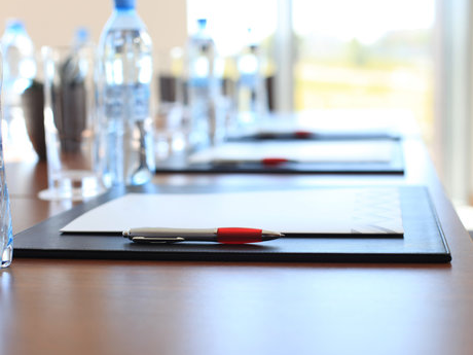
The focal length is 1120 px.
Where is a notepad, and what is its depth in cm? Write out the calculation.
Pixel: (255, 211)
Opposite edges: (61, 229), (400, 208)
Size in pixels = √((400 − 61)² + (229 − 208)²) = 340 px
Actual size ≈ 30.8 cm
Distance from the camera = focal length × actual size ÷ size in pixels = 1120 × 30.8 ÷ 340 = 101.5 cm
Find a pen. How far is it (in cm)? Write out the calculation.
Pixel: (201, 236)
Opposite edges: (122, 234), (283, 236)
Size in pixels = √((283 − 122)² + (236 − 234)²) = 161 px
Actual size ≈ 12.9 cm
Distance from the camera = focal length × actual size ÷ size in pixels = 1120 × 12.9 ÷ 161 = 89.7 cm
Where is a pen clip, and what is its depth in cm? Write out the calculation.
Pixel: (156, 240)
Opposite edges: (132, 240), (184, 240)
Size in pixels = 184 − 132 = 52 px
Actual size ≈ 4.2 cm
Distance from the camera = focal length × actual size ÷ size in pixels = 1120 × 4.2 ÷ 52 = 90.5 cm
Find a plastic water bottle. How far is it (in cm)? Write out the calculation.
Pixel: (205, 87)
Opposite edges: (201, 19), (207, 144)
Size in pixels = √((207 − 201)² + (144 − 19)²) = 125 px
Actual size ≈ 20.6 cm
Distance from the camera = focal length × actual size ÷ size in pixels = 1120 × 20.6 ÷ 125 = 184.6 cm
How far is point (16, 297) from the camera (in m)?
0.789
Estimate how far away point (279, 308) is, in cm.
75.5
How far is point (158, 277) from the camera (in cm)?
82.7
